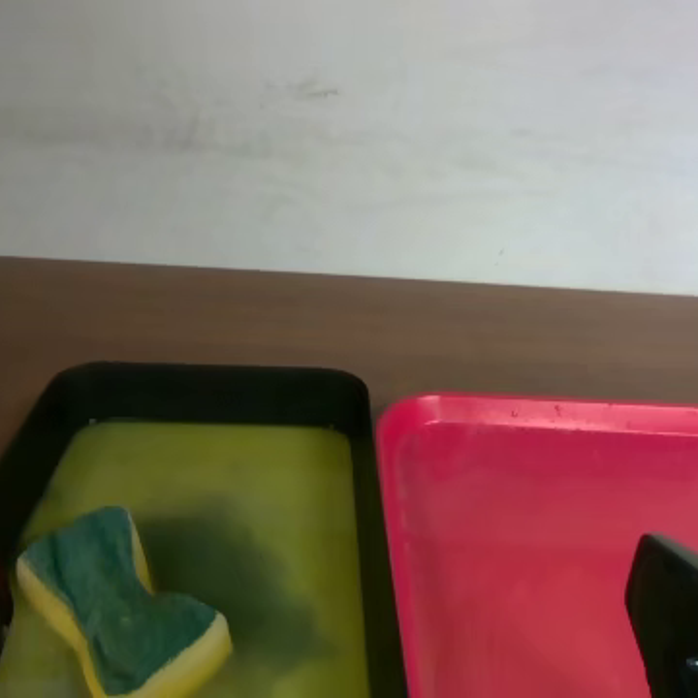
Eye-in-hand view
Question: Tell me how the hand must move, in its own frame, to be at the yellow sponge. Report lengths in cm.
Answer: Move 6.7 centimeters left, 13.3 centimeters down and 9.7 centimeters forward.

